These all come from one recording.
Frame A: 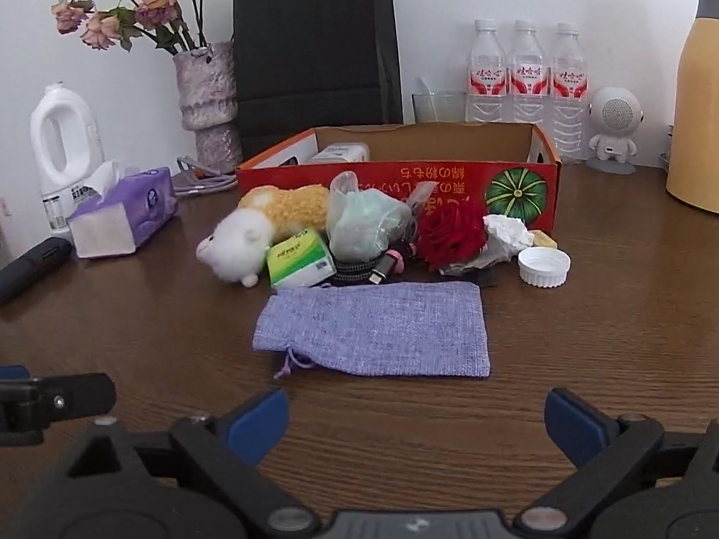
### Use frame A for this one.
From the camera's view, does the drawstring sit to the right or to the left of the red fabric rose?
Left

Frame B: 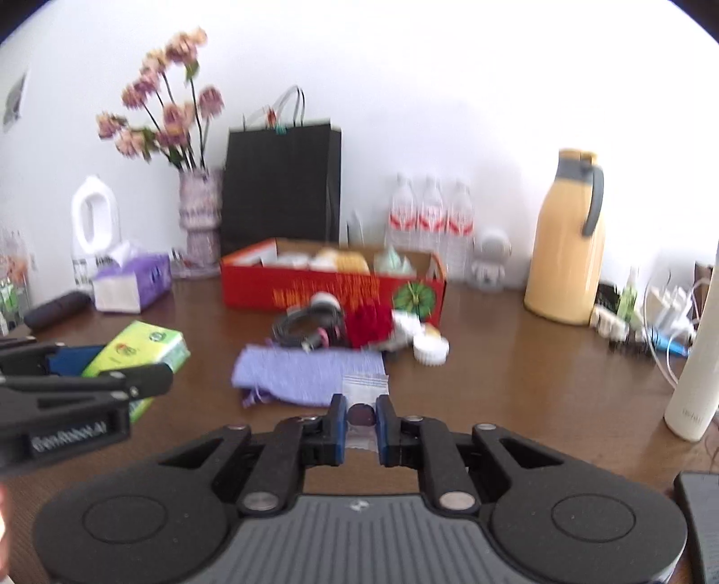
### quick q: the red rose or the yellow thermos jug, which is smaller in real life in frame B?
The red rose

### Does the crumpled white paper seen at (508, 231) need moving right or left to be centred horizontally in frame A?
Left

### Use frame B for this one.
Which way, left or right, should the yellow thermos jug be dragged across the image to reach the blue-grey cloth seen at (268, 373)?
Left

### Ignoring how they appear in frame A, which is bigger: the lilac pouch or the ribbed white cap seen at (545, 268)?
The lilac pouch

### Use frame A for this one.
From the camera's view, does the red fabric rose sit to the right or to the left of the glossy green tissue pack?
Right

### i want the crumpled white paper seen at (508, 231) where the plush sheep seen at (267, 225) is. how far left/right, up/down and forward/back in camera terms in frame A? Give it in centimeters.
Left 19.9cm, up 1.2cm, forward 3.8cm

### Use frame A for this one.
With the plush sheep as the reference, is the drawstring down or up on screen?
Down

